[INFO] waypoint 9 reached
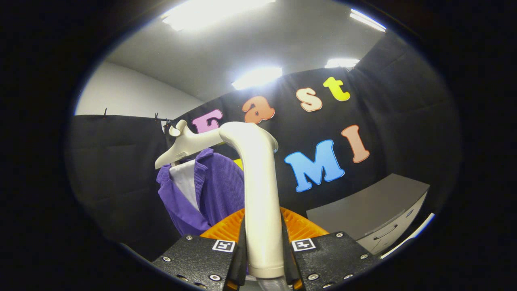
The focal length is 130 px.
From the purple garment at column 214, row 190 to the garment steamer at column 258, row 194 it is 239 millimeters.
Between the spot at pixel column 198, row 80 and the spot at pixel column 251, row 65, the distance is 1155 millimeters.
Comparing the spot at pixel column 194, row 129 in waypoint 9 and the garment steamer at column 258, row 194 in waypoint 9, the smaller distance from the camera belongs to the garment steamer at column 258, row 194 in waypoint 9.
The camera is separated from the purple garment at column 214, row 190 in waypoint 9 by 308 millimeters.
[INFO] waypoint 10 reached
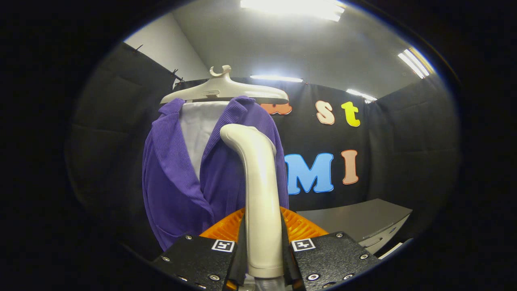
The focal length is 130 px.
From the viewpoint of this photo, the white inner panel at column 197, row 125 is 268 millimeters away.
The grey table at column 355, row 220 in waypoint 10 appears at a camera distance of 338 millimeters.
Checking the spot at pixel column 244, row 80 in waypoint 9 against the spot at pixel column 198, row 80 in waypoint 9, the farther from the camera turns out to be the spot at pixel column 244, row 80 in waypoint 9.
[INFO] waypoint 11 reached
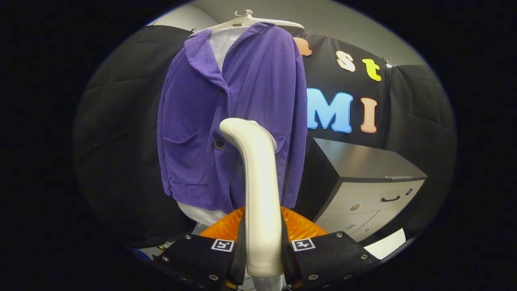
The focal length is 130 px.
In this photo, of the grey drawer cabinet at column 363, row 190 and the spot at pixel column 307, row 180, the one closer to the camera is the grey drawer cabinet at column 363, row 190.
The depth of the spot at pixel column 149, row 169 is 628 millimeters.
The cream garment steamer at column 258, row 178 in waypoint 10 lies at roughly 122 millimeters from the camera.
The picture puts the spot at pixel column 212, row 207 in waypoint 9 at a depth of 305 millimeters.
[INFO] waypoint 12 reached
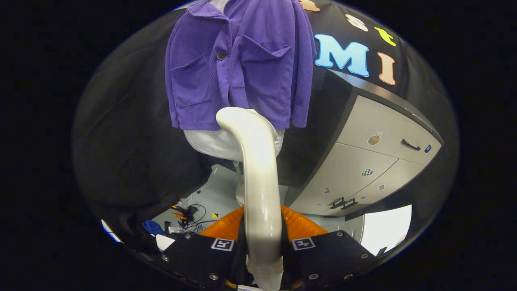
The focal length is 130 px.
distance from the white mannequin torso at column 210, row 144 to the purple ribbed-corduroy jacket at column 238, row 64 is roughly 271 millimeters
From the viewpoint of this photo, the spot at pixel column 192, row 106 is 285 millimeters away.
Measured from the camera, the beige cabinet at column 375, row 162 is 310 millimeters away.
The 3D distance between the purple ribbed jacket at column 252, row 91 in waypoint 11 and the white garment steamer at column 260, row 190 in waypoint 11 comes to 206 millimeters.
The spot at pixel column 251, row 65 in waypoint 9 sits 2198 millimeters from the camera.
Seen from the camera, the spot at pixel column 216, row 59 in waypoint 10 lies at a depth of 1942 millimeters.
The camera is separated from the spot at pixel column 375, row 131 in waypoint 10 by 812 millimeters.
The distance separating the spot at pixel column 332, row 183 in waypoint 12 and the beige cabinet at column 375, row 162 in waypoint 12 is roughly 221 millimeters.
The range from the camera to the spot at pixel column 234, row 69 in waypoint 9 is 2185 millimeters.
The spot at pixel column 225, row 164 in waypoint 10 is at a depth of 244 millimeters.
